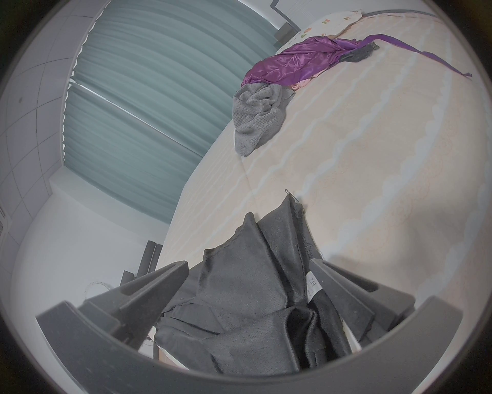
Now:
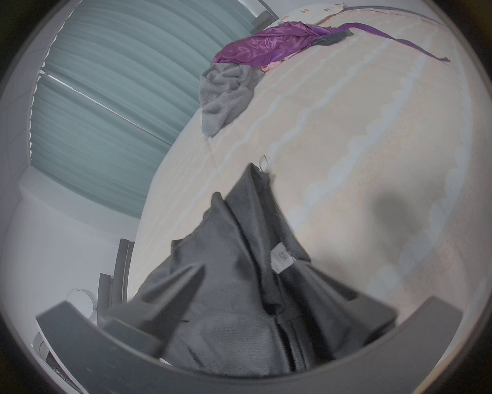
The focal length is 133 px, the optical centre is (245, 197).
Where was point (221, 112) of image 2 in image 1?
[255, 133]
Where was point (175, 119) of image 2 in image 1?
[205, 132]
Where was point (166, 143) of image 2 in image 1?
[197, 154]
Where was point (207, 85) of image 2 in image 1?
[241, 107]
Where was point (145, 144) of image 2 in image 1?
[177, 155]
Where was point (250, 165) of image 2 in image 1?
[289, 196]
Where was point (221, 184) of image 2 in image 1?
[256, 206]
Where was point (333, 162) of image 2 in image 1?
[367, 201]
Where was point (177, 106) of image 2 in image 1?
[208, 119]
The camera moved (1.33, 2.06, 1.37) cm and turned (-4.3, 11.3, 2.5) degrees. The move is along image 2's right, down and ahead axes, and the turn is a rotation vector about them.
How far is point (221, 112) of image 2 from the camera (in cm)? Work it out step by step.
In image 1: (255, 133)
Lens distortion: too large to triangulate
Depth by eye ≈ 25.5 cm
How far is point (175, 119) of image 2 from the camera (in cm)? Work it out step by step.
In image 1: (205, 132)
Lens distortion: too large to triangulate
Depth by eye ≈ 123.6 cm
